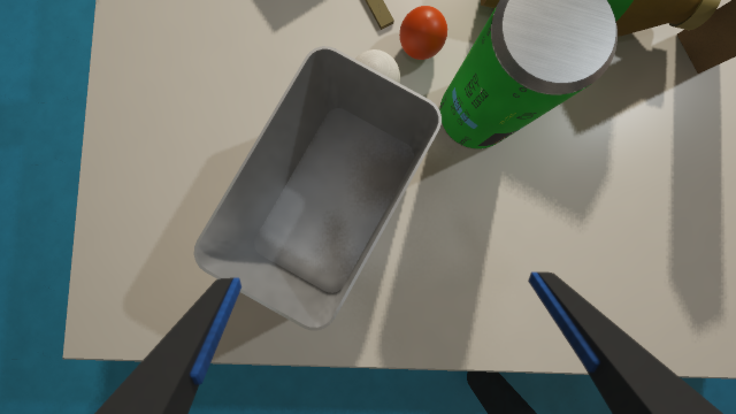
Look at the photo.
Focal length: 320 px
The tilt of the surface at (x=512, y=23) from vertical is 90 degrees.
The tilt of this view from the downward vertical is 4 degrees.
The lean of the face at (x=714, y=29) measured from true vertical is 0 degrees.
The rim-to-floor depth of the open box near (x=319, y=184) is 9.3 centimeters.
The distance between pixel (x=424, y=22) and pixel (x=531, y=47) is 11.4 centimeters.
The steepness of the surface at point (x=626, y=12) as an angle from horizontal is 66 degrees.
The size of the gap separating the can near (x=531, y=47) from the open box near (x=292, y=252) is 3.1 centimeters.
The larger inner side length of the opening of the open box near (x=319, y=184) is 14.6 centimeters.
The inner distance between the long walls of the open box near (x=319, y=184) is 8.6 centimeters.
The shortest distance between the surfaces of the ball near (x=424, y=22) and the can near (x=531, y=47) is 2.6 centimeters.
